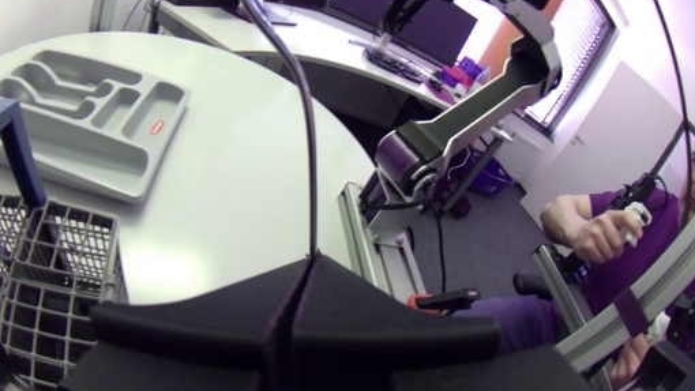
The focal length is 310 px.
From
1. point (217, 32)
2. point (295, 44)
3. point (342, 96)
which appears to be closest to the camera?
point (217, 32)

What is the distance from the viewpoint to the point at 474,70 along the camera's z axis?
6.248 ft

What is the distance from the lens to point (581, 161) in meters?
2.44

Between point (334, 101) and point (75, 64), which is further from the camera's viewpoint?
point (334, 101)

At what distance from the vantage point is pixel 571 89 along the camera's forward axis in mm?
2688

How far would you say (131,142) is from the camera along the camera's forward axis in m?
0.32

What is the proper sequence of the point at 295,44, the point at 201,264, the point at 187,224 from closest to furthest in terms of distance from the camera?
the point at 201,264
the point at 187,224
the point at 295,44

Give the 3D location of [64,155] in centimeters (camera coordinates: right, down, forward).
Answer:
(-38.0, -4.9, 28.4)

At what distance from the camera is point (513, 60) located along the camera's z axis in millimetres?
417

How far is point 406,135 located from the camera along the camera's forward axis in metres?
0.38

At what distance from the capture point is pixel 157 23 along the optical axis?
1012 millimetres

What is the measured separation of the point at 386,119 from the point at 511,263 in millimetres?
1539

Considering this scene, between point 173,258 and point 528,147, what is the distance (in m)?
3.50

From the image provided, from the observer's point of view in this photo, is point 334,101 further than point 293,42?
Yes

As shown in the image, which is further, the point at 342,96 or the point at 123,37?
the point at 342,96

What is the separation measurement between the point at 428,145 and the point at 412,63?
1.76 m

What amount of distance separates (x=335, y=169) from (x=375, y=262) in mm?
236

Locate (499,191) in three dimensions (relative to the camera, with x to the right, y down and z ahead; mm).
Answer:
(1455, -27, 2705)

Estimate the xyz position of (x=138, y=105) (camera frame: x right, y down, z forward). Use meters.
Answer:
(-0.315, -0.135, 0.376)

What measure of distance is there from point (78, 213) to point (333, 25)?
198.1 centimetres

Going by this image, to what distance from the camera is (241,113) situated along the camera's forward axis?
55.8 centimetres

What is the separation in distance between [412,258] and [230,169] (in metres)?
0.29

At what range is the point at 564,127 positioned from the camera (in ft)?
9.23
